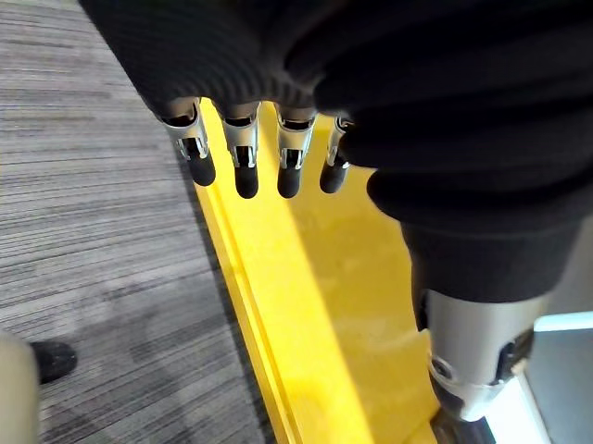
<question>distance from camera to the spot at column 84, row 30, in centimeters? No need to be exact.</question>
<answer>Around 61 cm</answer>
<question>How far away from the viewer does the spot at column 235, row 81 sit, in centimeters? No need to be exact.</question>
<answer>Around 7 cm</answer>
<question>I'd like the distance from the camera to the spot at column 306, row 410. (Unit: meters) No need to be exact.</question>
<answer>Around 0.40 m</answer>
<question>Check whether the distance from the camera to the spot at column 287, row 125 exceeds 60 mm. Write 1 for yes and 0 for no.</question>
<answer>1</answer>
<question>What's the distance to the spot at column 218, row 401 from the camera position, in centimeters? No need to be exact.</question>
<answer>Around 53 cm</answer>
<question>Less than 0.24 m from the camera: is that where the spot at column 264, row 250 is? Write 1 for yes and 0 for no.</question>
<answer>0</answer>
